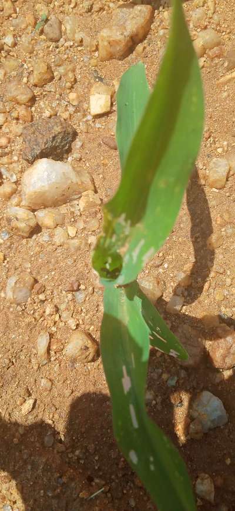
Which is farther out, the brown rock @ x=124, y=32 or the green leaf @ x=130, y=107?
(1) the brown rock
(2) the green leaf
(1) the brown rock
Measure the width of the dark brown stone @ x=47, y=139 from the image.
(1) 1.3 cm
(2) 3.6 cm
(3) 6.0 cm
(4) 2.2 cm
(2) 3.6 cm
What is the longest dimension of the pebble @ x=53, y=184?
(1) 2.6 cm
(2) 4.5 cm
(2) 4.5 cm
Tell me the distance between the green leaf @ x=130, y=107 and the dark brown stone @ x=47, y=139.
(1) 6.5 cm
(2) 10.1 cm
(2) 10.1 cm
Could you tell me how long the brown rock @ x=124, y=32 is in the real world?
(1) 9.1 cm
(2) 5.2 cm
(3) 2.9 cm
(2) 5.2 cm
